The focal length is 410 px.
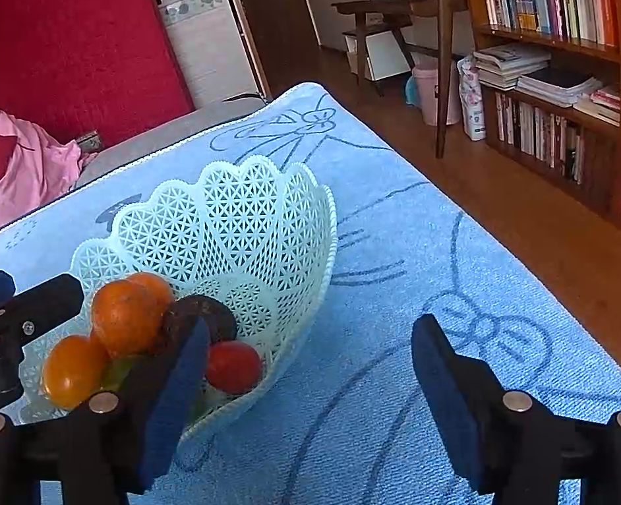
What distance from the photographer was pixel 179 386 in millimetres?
93

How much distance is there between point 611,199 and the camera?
1.114m

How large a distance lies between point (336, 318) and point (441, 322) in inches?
2.32

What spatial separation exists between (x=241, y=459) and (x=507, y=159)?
1801 millimetres

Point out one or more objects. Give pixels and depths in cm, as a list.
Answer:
- wood floor [608, 277]: 97.6 cm

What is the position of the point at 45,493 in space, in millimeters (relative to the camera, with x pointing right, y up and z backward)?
(-157, -149, -173)

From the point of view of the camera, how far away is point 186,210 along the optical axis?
29.2cm

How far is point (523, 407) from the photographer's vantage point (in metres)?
0.074

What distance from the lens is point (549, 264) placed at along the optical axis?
1.107 m

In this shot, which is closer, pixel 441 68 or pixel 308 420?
pixel 308 420

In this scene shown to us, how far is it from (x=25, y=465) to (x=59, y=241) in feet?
1.429

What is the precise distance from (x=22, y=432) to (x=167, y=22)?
350.7 centimetres

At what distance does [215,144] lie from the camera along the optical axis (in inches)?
19.20

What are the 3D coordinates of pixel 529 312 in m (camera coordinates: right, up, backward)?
(0.117, -0.034, -0.193)

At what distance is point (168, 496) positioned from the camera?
0.536 feet

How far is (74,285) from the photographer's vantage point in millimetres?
153

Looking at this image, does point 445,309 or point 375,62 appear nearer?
point 445,309

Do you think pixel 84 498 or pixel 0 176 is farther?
pixel 0 176
